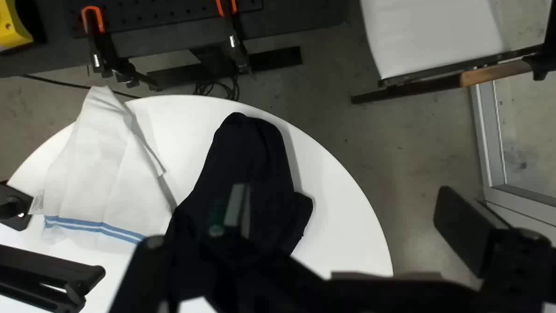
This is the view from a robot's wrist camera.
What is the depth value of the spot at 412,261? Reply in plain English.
The distance between the lens and the spot at 412,261 is 5.0 feet.

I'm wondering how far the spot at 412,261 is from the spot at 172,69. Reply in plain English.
The spot at 412,261 lies at a distance from the spot at 172,69 of about 4.4 feet.

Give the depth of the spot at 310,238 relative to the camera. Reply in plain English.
The camera depth at the spot at 310,238 is 2.4 feet.

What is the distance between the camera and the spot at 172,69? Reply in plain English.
The spot at 172,69 has a depth from the camera of 4.6 feet.

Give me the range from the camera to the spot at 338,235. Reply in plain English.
In this image, the depth of the spot at 338,235 is roughly 2.4 feet.

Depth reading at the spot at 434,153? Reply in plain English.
In camera coordinates, the spot at 434,153 has a depth of 4.8 feet.

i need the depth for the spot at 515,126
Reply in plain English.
The spot at 515,126 appears at a camera distance of 4.6 feet.

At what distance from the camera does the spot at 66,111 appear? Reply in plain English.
In this image, the depth of the spot at 66,111 is roughly 4.9 feet.

